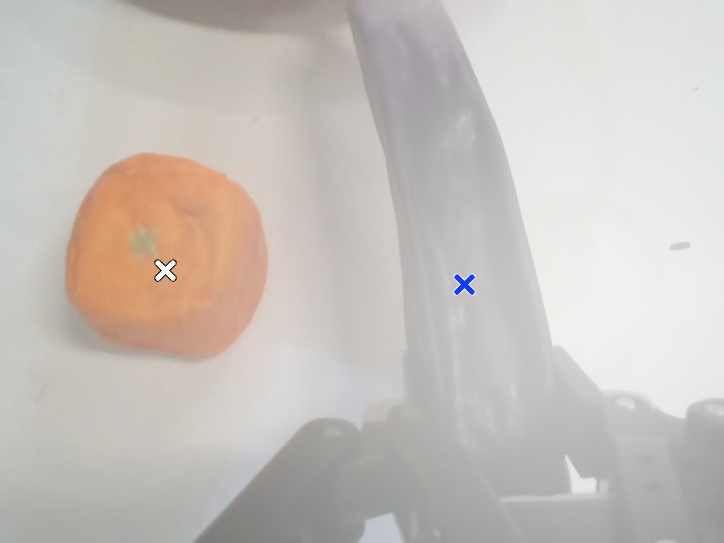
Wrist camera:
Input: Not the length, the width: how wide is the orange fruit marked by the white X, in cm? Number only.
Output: 6.5
